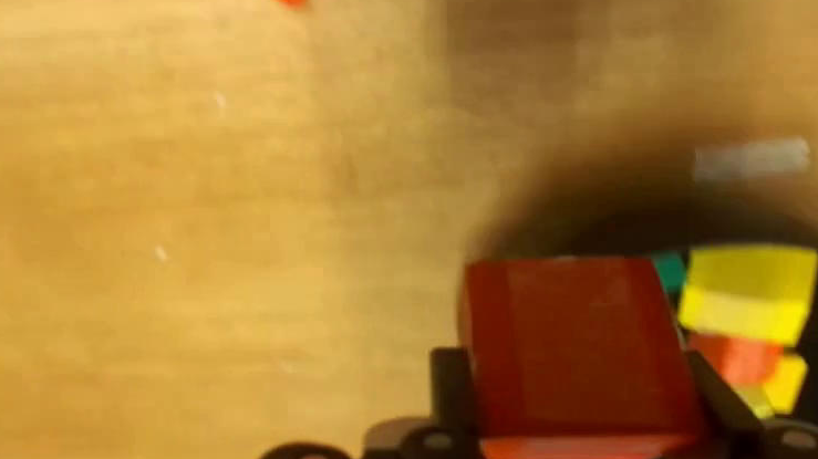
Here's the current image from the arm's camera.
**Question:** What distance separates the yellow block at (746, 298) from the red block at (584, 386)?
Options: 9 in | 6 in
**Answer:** 6 in

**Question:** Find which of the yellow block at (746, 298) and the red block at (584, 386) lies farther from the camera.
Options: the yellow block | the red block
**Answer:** the yellow block

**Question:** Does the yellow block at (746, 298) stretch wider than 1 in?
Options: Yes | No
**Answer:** Yes

